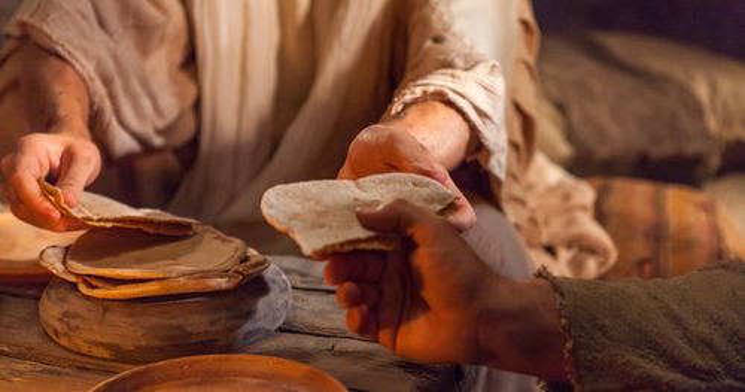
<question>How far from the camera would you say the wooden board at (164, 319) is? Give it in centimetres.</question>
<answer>108.0 cm</answer>
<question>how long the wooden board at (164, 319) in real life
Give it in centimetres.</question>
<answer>17.6 cm</answer>
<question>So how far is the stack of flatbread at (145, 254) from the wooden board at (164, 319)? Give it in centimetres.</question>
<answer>7.8 cm</answer>
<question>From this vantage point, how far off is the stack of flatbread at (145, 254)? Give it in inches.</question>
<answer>44.9 in</answer>
